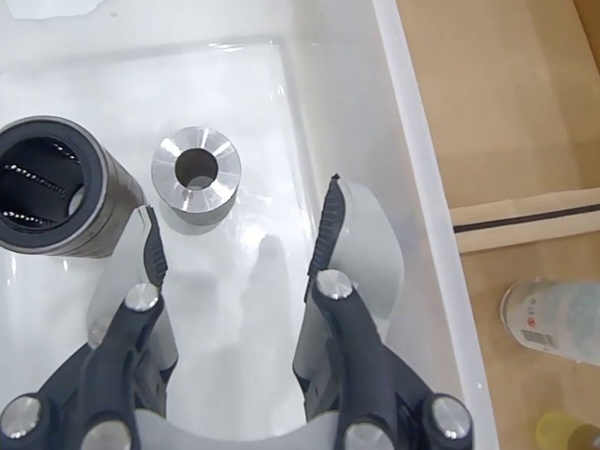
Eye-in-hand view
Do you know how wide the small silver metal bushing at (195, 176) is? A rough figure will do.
Approximately 4 centimeters.

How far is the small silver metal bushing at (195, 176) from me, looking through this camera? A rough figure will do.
The depth is 16 centimeters.

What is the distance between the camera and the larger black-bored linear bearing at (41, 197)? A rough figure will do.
15 centimeters from the camera.

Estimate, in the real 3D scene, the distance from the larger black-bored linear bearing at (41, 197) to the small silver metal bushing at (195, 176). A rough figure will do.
Estimated: 7 centimeters.

